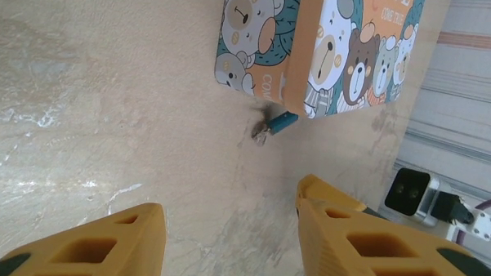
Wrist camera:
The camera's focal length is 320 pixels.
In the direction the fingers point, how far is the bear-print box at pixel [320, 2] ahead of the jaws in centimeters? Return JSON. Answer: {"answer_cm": 9}
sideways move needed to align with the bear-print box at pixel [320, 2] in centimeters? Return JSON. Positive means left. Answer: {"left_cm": -5}
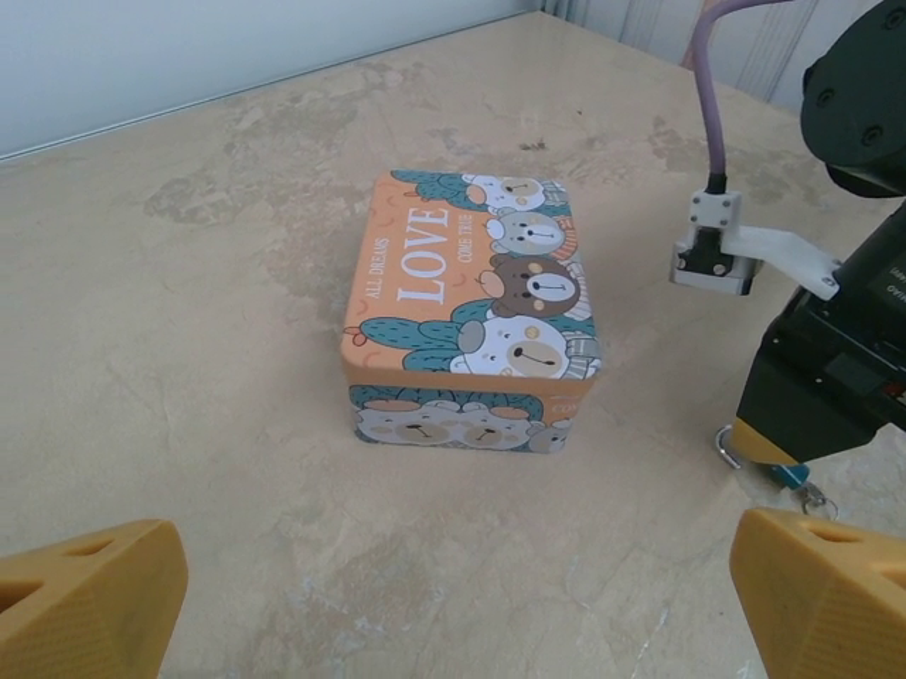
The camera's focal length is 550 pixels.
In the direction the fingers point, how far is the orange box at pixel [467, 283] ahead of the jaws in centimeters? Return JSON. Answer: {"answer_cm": 22}
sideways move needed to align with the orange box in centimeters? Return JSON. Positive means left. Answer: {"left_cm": -1}
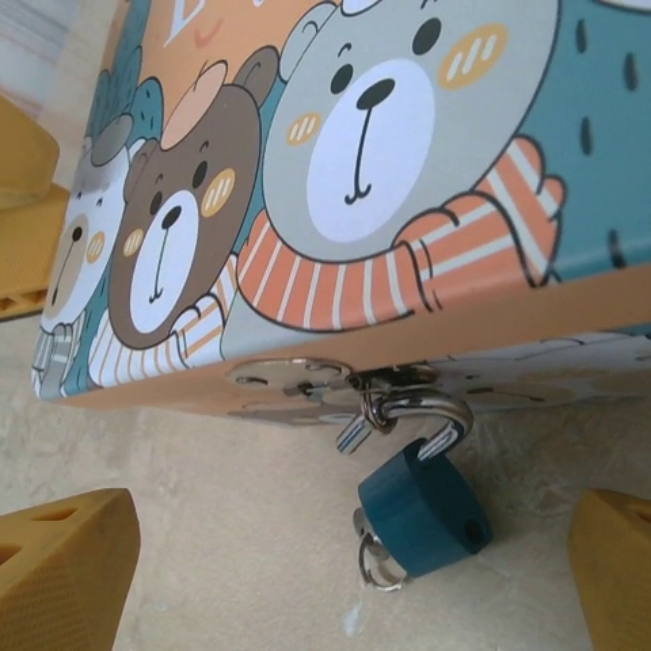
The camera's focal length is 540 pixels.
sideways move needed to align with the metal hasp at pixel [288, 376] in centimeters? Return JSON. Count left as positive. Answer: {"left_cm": 1}
